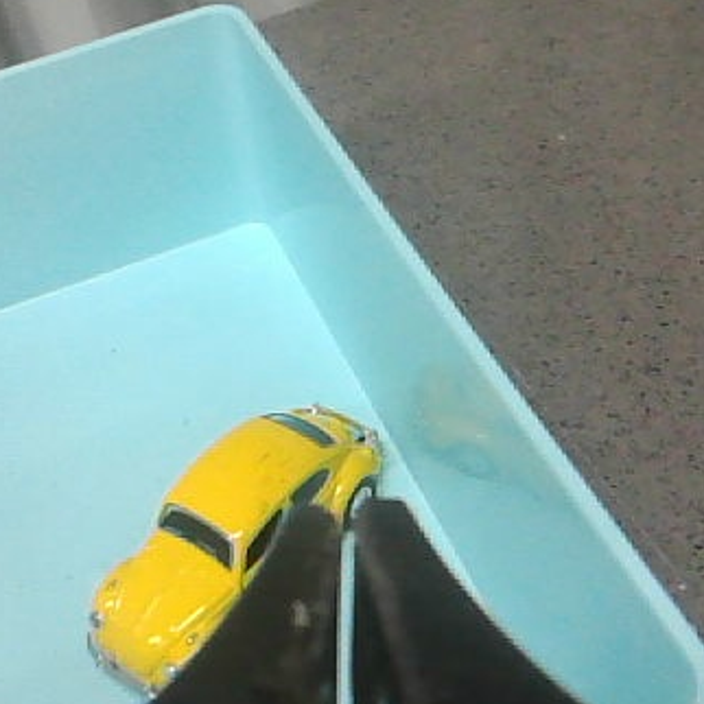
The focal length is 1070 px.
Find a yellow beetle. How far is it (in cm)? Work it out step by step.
Pixel: (280, 462)
Opposite edges: (91, 652), (352, 419)
Apparent size = √((352 - 91)² + (652 - 419)²) = 350 px
Actual size ≈ 10.8 cm
Distance from the camera = focal length × actual size / apparent size = 1070 × 10.8 / 350 = 33.0 cm
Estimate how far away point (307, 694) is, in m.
0.074
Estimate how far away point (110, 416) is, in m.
0.397
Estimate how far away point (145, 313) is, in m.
0.433
